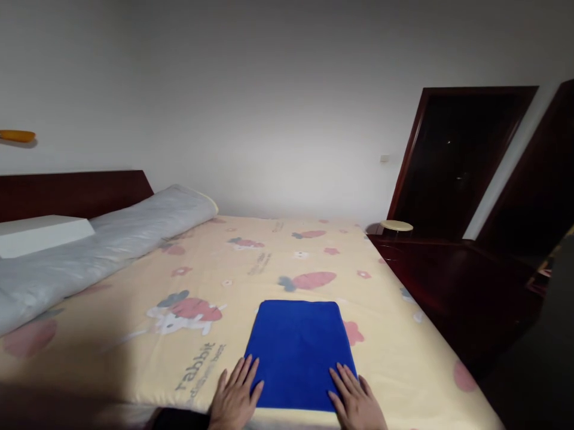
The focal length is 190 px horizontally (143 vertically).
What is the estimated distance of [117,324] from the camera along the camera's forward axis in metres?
0.669

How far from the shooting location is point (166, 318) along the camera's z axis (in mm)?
691

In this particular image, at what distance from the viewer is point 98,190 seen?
55.82 inches

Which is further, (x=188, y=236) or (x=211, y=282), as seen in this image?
(x=188, y=236)

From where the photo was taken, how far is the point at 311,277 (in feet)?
2.946

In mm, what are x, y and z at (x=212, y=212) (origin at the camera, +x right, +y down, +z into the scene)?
(-691, -33, 1759)

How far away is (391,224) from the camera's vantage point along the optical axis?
1.893m

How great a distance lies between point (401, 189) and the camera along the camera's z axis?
6.552 feet

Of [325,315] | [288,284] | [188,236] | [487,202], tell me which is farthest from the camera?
[487,202]

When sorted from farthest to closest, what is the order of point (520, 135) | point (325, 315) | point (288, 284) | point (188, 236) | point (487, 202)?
point (487, 202) > point (520, 135) > point (188, 236) > point (288, 284) > point (325, 315)

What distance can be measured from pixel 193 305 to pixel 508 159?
320.4cm

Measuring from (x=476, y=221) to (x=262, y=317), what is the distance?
10.329ft

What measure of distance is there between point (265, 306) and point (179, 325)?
29.8 cm

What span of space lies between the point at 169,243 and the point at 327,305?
114.1 cm

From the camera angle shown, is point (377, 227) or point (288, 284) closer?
point (288, 284)

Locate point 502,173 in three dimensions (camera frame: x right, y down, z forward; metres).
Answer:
(2.394, -0.619, 1.989)

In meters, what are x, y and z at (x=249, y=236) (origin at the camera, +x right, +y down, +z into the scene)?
(-0.274, 0.211, 1.387)

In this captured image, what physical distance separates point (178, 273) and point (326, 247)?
33.87 inches

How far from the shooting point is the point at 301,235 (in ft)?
4.580

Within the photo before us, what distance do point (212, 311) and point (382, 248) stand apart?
2.065 m

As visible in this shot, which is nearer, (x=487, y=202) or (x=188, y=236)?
(x=188, y=236)

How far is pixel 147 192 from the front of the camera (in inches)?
69.45

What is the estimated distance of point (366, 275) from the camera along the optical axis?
912 mm
